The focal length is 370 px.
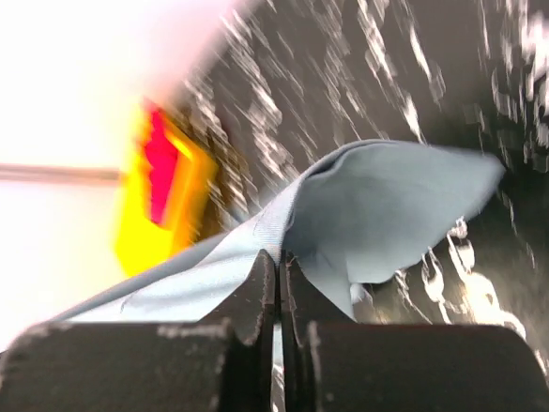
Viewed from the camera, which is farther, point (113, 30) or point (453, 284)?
point (113, 30)

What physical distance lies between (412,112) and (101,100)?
595mm

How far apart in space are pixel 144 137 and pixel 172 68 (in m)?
0.149

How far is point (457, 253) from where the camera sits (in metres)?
0.364

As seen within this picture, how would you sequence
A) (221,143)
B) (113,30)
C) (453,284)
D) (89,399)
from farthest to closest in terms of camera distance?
(221,143), (113,30), (453,284), (89,399)

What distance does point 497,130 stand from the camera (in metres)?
0.339

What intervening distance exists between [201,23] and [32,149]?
471 millimetres

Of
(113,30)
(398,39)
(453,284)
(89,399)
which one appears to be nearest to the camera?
(89,399)

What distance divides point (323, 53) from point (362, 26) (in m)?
0.066

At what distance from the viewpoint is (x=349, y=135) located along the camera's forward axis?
0.469 metres

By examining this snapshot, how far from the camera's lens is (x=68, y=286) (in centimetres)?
81.8

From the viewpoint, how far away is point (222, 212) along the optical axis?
0.681 meters

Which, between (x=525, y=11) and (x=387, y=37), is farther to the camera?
(x=387, y=37)

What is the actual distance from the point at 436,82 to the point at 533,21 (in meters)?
0.093

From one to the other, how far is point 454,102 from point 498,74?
45 mm

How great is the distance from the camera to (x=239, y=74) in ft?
2.136

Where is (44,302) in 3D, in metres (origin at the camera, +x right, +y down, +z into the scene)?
(-0.487, 0.205, 0.777)

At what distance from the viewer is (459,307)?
0.361 meters

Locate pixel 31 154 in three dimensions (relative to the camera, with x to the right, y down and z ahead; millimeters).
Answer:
(-532, -113, 810)

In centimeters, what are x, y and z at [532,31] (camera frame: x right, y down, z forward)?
(22.9, -15.5, 32.0)

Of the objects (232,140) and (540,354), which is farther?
(232,140)

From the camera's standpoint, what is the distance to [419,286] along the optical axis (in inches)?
15.49

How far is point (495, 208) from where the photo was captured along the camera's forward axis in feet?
1.113
